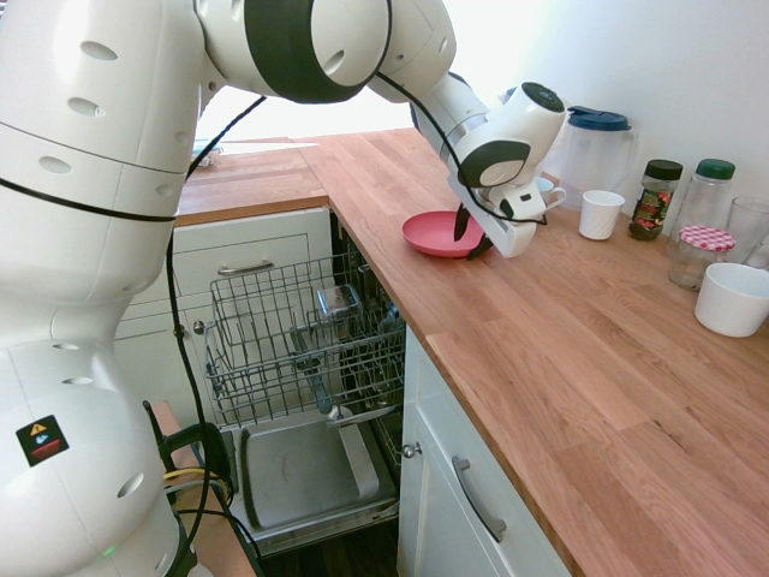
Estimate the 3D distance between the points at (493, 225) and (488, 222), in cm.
1.3
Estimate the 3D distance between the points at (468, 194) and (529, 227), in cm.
13.6
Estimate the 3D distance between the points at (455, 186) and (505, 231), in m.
0.14
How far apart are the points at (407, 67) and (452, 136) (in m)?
0.22
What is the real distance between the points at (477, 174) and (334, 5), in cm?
40.1
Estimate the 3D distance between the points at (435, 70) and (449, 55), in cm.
2.1
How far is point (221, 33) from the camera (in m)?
0.29
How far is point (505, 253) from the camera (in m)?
0.78
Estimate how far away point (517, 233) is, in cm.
74.0
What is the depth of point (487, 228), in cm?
80.9
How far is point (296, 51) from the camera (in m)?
0.27
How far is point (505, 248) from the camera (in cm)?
78.0
